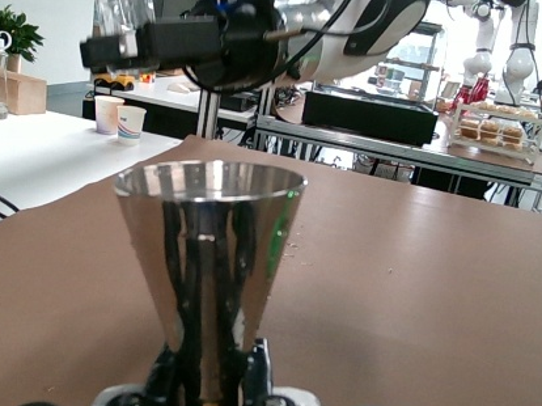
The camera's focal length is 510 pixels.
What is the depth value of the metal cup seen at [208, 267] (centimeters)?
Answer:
10.8 centimeters from the camera.
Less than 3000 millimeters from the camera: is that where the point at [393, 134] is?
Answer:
yep
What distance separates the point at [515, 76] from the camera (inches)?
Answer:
It's 88.6 inches away.
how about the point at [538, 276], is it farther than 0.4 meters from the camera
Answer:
yep
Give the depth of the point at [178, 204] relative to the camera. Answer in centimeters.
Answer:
That's 10.3 centimeters.
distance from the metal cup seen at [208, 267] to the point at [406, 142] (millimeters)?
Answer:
About 1879 millimeters.
